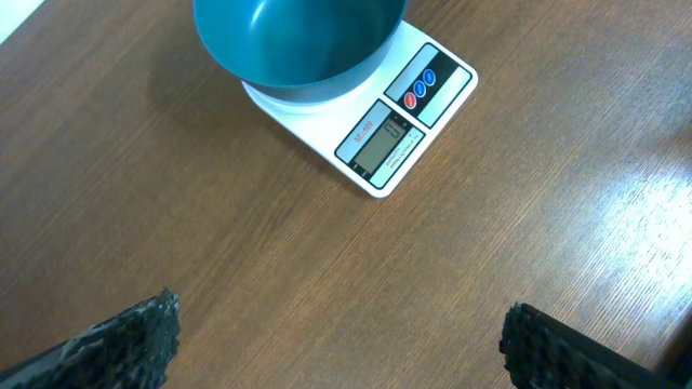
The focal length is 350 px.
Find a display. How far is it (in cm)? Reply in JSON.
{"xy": [390, 133], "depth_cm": 32.1}
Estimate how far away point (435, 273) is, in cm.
30.8
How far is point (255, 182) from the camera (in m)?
0.346
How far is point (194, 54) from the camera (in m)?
0.387
